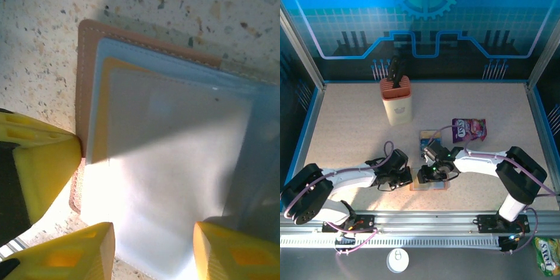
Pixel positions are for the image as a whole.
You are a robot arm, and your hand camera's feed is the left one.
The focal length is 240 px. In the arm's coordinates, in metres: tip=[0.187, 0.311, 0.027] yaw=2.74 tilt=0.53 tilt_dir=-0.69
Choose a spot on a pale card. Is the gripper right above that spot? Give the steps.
Pale card: pixel (173, 156)
Where the gripper would land: (165, 220)
Error right in the picture ≈ 0.003 m
Error up in the picture ≈ 0.031 m
Picture right, in the arm's axes = (cos(yaw), sin(yaw)) = (cos(2.74), sin(2.74)) = (-0.920, 0.391)
Picture up, in the arm's axes = (-sin(yaw), cos(yaw)) = (-0.391, -0.920)
Move = error right · picture right + error up · picture up = 0.003 · (-0.920, 0.391) + 0.031 · (-0.391, -0.920) = (-0.015, -0.027) m
Target = tip + move = (0.187, 0.311) + (-0.015, -0.027) = (0.172, 0.284) m
Distance to move = √((-0.015)² + (-0.027)²) = 0.031 m
Lined up (within 0.02 m)? 0.031 ≥ 0.02, so no
